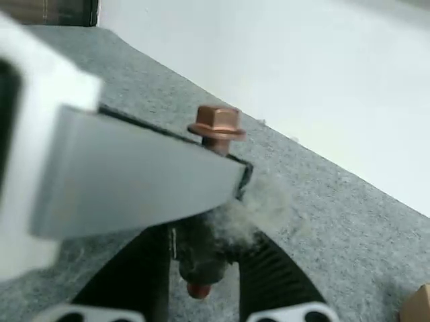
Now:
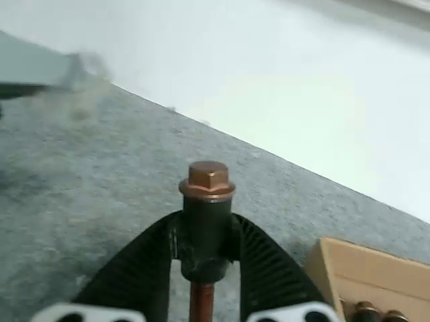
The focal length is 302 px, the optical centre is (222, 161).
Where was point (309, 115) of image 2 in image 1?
[414, 145]
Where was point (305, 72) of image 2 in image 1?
[416, 98]
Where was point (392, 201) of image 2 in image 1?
out of view
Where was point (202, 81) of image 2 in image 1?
[298, 97]
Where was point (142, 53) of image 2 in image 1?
[241, 66]
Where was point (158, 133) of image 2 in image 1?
[248, 144]
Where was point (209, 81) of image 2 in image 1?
[305, 98]
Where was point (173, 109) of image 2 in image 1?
[264, 121]
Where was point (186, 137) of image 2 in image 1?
[275, 152]
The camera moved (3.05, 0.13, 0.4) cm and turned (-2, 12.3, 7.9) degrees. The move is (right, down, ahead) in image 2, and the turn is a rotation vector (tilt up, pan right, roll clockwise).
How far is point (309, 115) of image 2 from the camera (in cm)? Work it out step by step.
Same point in image 1: (414, 145)
Lens distortion: small
Corrected for the turn = (414, 145) rotated by (2, -12.3, -7.9) degrees = (329, 117)
Shift in x = 329 − 309 = 20 px
Pixels from centre = 329 − 222 = 107 px
Depth = (focal length × move right − pixels from centre × move ahead) / shift = (302 × 3.05 − 107 × 0.4) / 20 = (921.1 − 42.8) / 20 = 878.3 / 20 = 43.9 cm
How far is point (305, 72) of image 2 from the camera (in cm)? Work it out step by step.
Same point in image 1: (416, 98)
Lens distortion: small
Corrected for the turn = (416, 98) rotated by (2, -12.3, -7.9) degrees = (326, 74)
Shift in x = 326 − 305 = 21 px
Pixels from centre = 326 − 222 = 104 px
Depth = (focal length × move right − pixels from centre × move ahead) / shift = (302 × 3.05 − 104 × 0.4) / 21 = (921.1 − 41.6) / 21 = 879.5 / 21 = 41.9 cm
